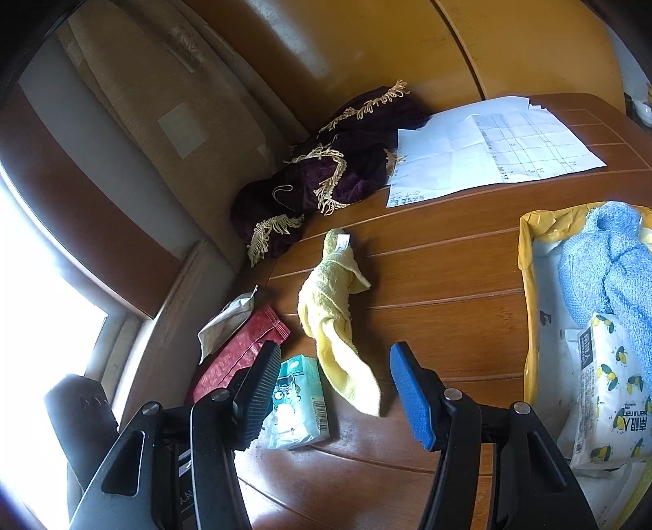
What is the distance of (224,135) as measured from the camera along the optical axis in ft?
1.148

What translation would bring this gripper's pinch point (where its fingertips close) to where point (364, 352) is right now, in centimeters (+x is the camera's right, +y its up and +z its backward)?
(2.5, -2.2, -7.1)

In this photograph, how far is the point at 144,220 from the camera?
0.991ft

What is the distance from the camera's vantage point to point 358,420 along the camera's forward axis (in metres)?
0.166

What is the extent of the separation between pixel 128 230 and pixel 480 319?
1.452ft

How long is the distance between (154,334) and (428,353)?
0.341 m

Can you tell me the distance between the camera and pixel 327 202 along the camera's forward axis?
358mm

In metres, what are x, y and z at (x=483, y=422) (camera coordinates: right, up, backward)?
(0.051, -0.048, -0.063)

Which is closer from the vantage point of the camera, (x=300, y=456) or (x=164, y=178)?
(x=300, y=456)

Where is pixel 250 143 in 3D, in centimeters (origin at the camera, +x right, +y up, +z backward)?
(-15.0, 25.2, -39.5)

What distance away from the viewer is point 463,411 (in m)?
0.065

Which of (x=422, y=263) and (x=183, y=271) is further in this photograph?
(x=183, y=271)

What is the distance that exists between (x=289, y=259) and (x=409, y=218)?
0.176 metres

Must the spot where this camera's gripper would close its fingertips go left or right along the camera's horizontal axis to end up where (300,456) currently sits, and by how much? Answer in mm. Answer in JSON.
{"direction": "left", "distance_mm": 27}

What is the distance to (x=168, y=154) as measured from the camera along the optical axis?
0.930ft

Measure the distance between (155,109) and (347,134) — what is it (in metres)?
0.323

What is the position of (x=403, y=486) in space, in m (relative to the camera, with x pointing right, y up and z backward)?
(0.046, -0.133, -0.117)

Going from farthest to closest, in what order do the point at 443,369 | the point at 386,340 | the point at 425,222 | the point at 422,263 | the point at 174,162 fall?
1. the point at 174,162
2. the point at 425,222
3. the point at 422,263
4. the point at 386,340
5. the point at 443,369

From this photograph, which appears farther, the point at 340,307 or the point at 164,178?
the point at 164,178

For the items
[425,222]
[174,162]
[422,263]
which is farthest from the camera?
[174,162]

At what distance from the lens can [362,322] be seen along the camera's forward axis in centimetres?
22.0

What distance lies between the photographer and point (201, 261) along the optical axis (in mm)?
369

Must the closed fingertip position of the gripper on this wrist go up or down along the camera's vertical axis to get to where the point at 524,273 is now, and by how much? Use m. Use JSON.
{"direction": "up", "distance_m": 0.040}

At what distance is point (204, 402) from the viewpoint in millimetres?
69

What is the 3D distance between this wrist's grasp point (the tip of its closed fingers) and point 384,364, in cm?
7.2

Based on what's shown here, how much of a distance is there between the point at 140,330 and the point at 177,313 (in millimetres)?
100

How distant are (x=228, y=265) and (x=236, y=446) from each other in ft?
1.317
